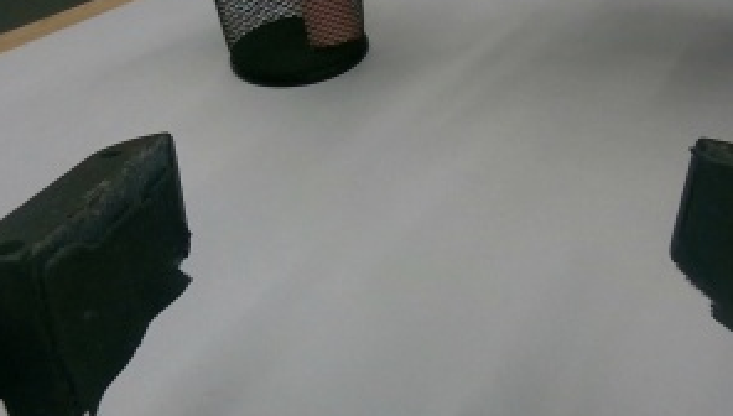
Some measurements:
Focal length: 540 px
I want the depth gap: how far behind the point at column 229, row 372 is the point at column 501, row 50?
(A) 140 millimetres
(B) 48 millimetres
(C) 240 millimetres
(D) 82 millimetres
A
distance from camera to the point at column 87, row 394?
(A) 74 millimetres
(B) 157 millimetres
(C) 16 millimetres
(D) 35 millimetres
A
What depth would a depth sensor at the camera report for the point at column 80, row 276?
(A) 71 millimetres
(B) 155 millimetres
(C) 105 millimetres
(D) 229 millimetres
A
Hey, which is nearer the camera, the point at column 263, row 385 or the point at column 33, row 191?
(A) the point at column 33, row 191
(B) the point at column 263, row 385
B
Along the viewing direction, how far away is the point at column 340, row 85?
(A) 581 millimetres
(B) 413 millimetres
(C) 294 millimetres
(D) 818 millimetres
C
